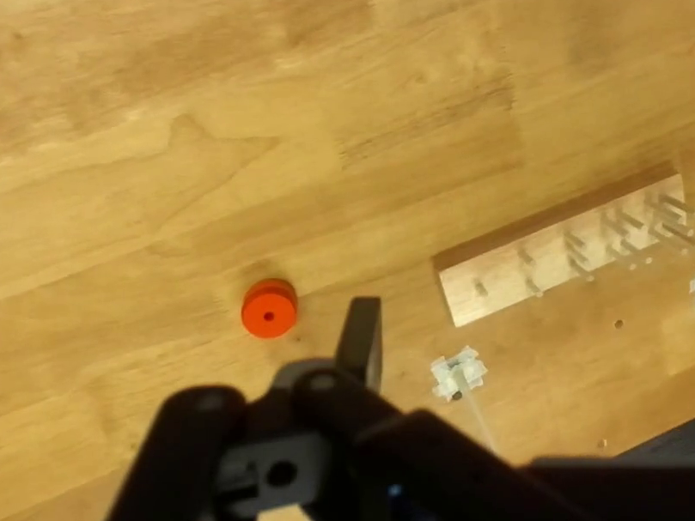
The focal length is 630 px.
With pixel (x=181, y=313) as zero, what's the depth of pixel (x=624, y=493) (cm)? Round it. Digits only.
-37
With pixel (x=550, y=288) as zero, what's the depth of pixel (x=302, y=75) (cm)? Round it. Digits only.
-10
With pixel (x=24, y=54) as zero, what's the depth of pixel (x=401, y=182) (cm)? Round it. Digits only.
7
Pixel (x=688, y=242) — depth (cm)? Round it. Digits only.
51
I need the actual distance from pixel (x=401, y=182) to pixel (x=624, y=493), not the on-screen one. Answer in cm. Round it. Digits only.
37
